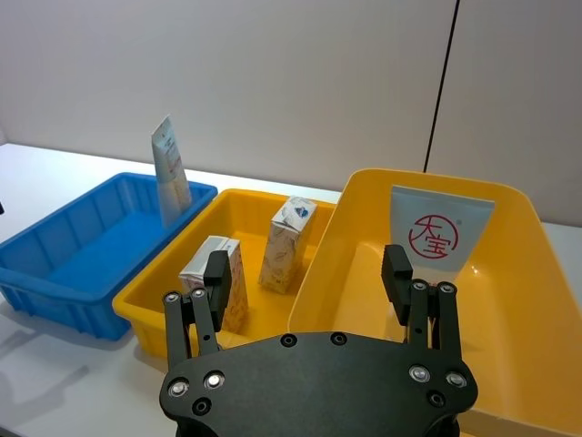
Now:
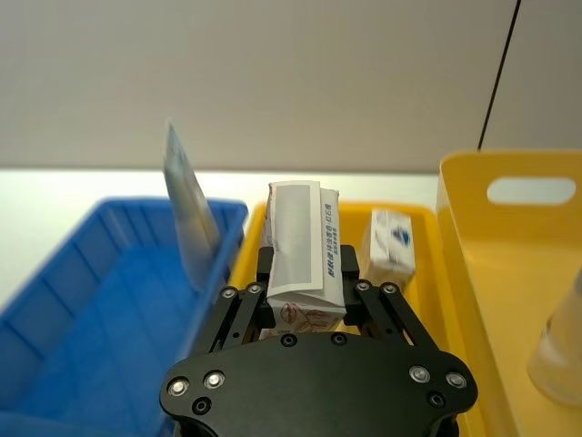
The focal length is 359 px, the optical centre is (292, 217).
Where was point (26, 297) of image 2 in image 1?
[52, 222]
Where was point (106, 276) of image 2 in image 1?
[111, 227]
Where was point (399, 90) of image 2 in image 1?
[352, 122]
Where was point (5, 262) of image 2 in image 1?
[45, 210]
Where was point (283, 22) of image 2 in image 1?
[268, 62]
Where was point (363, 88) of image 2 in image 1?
[325, 117]
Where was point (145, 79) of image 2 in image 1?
[170, 93]
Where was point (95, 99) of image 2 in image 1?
[133, 104]
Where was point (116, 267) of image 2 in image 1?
[120, 223]
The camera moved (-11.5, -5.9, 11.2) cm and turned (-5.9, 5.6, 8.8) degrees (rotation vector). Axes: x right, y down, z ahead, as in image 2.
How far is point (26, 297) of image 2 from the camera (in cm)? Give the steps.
Match in image 1: (52, 222)
Lens distortion: small
With the camera's turn undone = (52, 222) rotated by (5.9, -5.6, -8.8) degrees = (-1, 226)
Disparity in y = 226 - 297 = -71 px
Pixels from centre = 226 - 217 = 9 px
Depth = (focal length * move down - pixels from centre * move ahead) / disparity = (359 * (-5.9) - 9 * 11.2) / (-71) = (-2118.1 - 100.8) / (-71) = -2218.9 / (-71) = 31.3 cm
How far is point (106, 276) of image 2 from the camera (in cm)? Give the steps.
Match in image 1: (111, 227)
Lens distortion: small
With the camera's turn undone = (111, 227) rotated by (5.9, -5.6, -8.8) degrees = (66, 222)
Disparity in y = 222 - 276 = -54 px
Pixels from centre = 222 - 217 = 5 px
Depth = (focal length * move down - pixels from centre * move ahead) / disparity = (359 * (-5.9) - 5 * 11.2) / (-54) = (-2118.1 - 56) / (-54) = -2174.1 / (-54) = 40.3 cm
